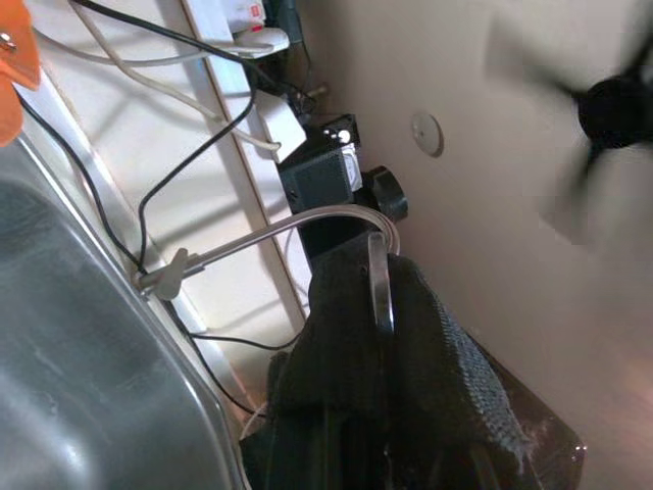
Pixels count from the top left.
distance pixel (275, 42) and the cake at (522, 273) The camera can't see the cake from here.
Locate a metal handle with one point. (381, 281)
